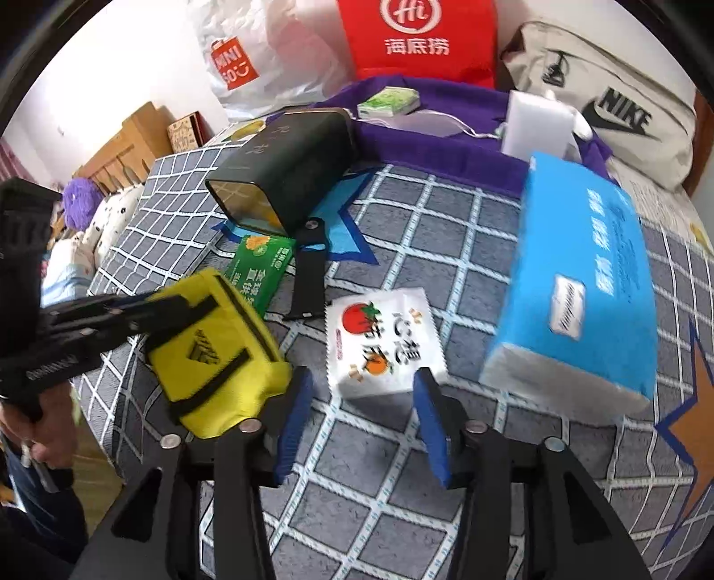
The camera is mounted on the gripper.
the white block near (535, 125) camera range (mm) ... 145
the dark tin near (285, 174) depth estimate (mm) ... 177
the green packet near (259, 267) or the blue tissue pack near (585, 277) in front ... blue tissue pack
